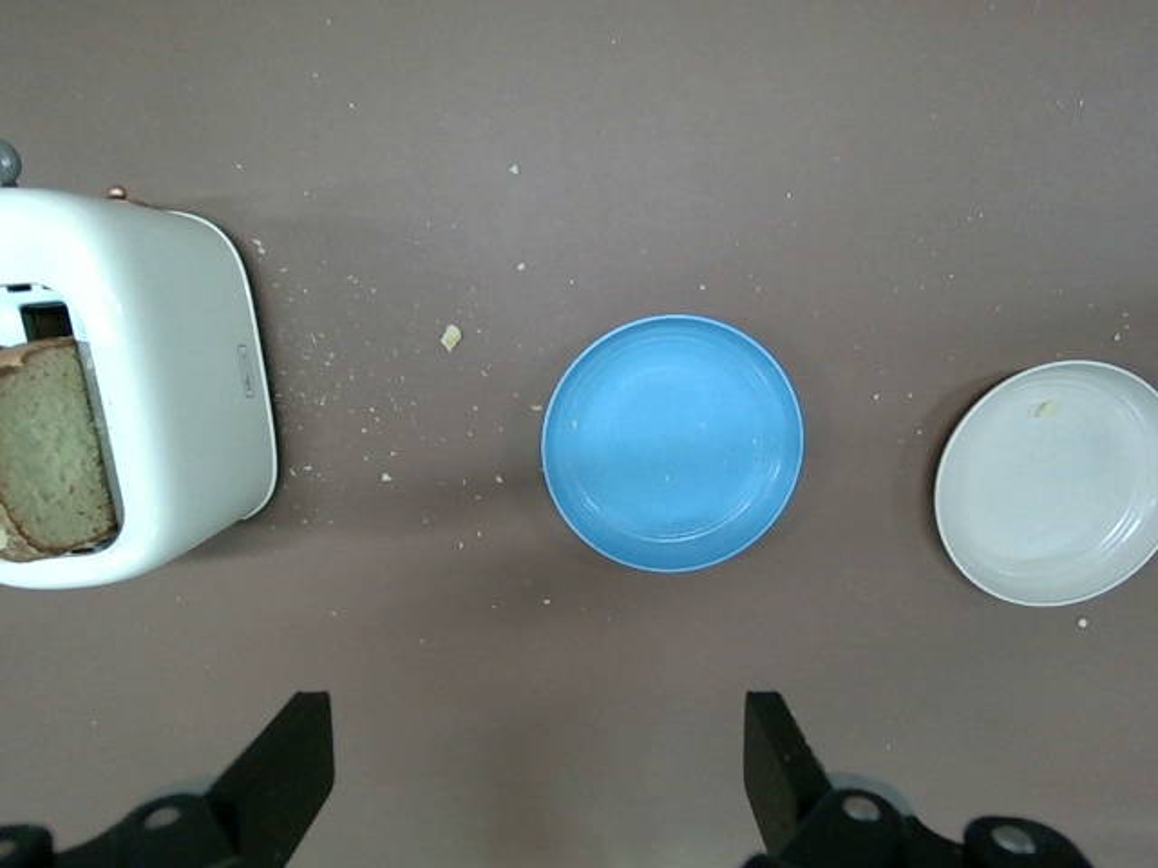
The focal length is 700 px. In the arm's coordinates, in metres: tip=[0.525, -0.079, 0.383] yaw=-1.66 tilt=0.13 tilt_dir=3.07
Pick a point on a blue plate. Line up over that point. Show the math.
Blue plate: pixel (673, 425)
Spot straight below the gripper: (570, 414)
Gap right in the picture: about 0.080 m
Gap up in the picture: about -0.012 m
Picture right, in the arm's axes = (cos(yaw), sin(yaw)) = (cos(-1.66), sin(-1.66)) = (-0.089, -0.996)
Picture up, in the arm's axes = (-sin(yaw), cos(yaw)) = (0.996, -0.089)
Move = gap right * picture right + gap up * picture up = 0.080 * (-0.089, -0.996) + (-0.012) * (0.996, -0.089) = (-0.019, -0.079) m
New position = tip + move = (0.525, -0.079) + (-0.019, -0.079) = (0.506, -0.158) m
Length of the move = sqrt((-0.019)^2 + (-0.079)^2) = 0.081 m
Lined up before moving (within 0.02 m)? 0.081 >= 0.02, so no
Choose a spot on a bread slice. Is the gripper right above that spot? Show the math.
Bread slice: pixel (58, 510)
Spot straight below the gripper: (570, 414)
Gap right in the picture: about -0.278 m
Gap up in the picture: about -0.016 m
Picture right, in the arm's axes = (cos(yaw), sin(yaw)) = (cos(-1.66), sin(-1.66)) = (-0.089, -0.996)
Picture up, in the arm's axes = (-sin(yaw), cos(yaw)) = (0.996, -0.089)
Move = gap right * picture right + gap up * picture up = -0.278 * (-0.089, -0.996) + (-0.016) * (0.996, -0.089) = (0.009, 0.278) m
New position = tip + move = (0.525, -0.079) + (0.009, 0.278) = (0.534, 0.199) m
Length of the move = sqrt(0.009^2 + 0.278^2) = 0.278 m
Lined up (within 0.02 m)? 0.278 >= 0.02, so no
